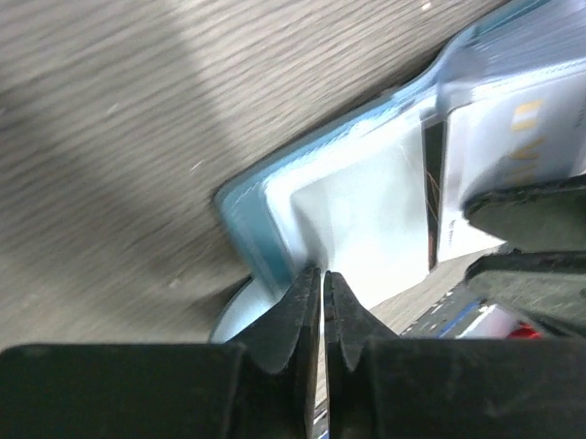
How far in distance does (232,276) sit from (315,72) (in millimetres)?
66

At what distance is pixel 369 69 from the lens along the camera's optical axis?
11.6 cm

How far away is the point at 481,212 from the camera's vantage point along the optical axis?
156 mm

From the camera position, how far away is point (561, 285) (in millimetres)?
125

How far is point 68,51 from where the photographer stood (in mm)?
72

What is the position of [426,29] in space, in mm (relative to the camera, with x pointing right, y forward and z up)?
(39, 121, 56)

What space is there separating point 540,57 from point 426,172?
49 mm

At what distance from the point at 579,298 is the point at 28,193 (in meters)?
0.15

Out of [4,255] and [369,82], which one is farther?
[369,82]

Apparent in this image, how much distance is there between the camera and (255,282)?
0.14 metres

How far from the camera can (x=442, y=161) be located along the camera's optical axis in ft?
0.45

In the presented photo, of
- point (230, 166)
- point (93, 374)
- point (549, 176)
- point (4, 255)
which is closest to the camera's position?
point (93, 374)

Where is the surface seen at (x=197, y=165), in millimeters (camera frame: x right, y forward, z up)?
(-22, 101, 13)

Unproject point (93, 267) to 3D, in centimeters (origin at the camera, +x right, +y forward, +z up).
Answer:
(-4.5, 9.9, -1.1)

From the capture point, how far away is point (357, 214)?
0.14 metres

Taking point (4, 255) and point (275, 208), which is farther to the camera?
point (275, 208)

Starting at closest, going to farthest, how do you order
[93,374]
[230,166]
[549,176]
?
[93,374] → [230,166] → [549,176]

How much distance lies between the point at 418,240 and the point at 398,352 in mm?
128

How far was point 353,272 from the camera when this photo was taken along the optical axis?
15.4 centimetres

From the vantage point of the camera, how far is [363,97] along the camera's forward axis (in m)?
0.12

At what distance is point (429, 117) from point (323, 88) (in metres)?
0.04

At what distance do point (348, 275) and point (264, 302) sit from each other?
0.03m

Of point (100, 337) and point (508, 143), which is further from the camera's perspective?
point (508, 143)
